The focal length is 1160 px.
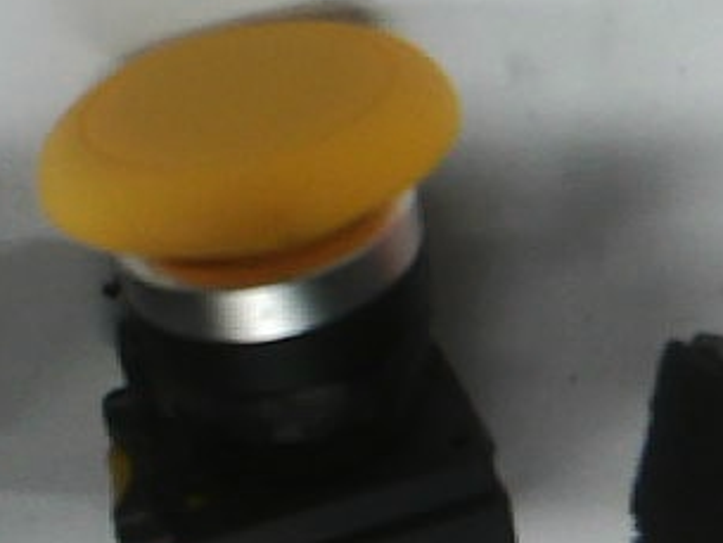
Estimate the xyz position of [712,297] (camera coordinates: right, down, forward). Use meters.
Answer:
(0.043, 0.003, 0.146)

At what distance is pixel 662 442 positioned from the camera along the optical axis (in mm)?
113

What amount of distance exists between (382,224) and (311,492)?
26 mm

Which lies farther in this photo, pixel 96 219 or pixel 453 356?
pixel 453 356

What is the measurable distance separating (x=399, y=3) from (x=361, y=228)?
0.029m

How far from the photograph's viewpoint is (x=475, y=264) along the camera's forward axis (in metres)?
0.135

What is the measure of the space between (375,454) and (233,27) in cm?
4.4

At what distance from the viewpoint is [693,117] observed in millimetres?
134

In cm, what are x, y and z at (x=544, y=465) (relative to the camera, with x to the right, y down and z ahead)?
(2.3, 2.4, 15.0)

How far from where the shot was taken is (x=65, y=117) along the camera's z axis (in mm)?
107

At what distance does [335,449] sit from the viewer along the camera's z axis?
4.39 inches

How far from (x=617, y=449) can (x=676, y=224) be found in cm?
3.1

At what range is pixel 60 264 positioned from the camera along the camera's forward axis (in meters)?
0.123

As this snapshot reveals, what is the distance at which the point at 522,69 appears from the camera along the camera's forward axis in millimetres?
126

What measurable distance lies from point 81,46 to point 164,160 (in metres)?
0.022

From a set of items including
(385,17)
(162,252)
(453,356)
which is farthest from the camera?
(453,356)

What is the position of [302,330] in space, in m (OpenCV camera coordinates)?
(-0.005, 0.005, 0.104)

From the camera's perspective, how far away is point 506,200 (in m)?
0.133

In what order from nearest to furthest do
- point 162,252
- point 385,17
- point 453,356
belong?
point 162,252, point 385,17, point 453,356

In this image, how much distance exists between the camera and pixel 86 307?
12.5 cm

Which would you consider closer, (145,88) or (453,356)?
(145,88)
